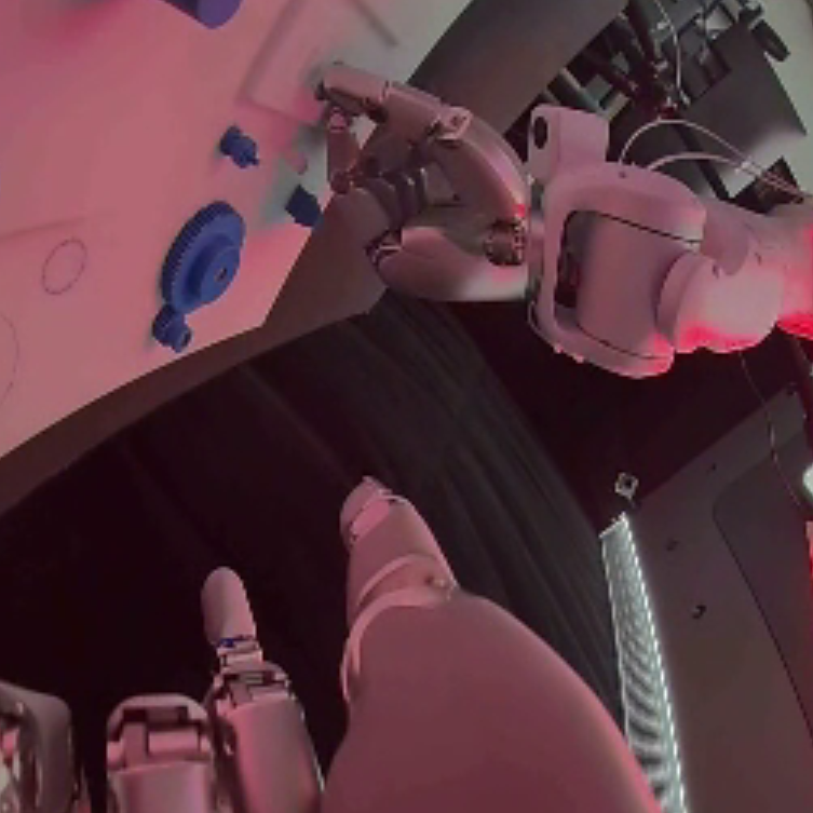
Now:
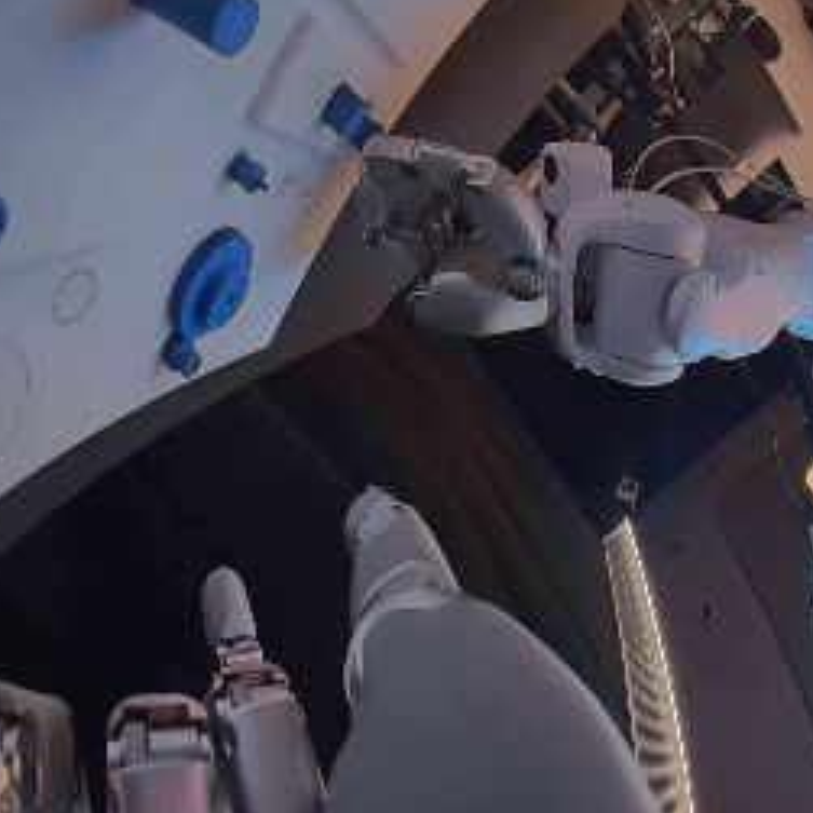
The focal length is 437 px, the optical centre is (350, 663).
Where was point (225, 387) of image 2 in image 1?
[218, 365]
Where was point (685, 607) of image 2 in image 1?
[680, 603]
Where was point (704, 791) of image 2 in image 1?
[696, 791]
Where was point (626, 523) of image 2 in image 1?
[623, 519]
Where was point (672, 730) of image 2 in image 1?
[666, 729]
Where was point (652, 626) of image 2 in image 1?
[649, 628]
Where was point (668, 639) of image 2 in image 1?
[664, 639]
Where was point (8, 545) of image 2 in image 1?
out of view
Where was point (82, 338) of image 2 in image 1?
[72, 308]
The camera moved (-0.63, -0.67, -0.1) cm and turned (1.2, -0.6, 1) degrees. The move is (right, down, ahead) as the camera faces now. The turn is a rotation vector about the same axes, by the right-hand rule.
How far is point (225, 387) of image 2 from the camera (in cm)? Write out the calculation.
Match in image 1: (218, 365)
Lens distortion: too large to triangulate
Depth by eye ≈ 38.2 cm
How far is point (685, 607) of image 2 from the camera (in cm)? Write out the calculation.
Match in image 1: (680, 603)
Lens distortion: too large to triangulate
Depth by eye ≈ 186.1 cm
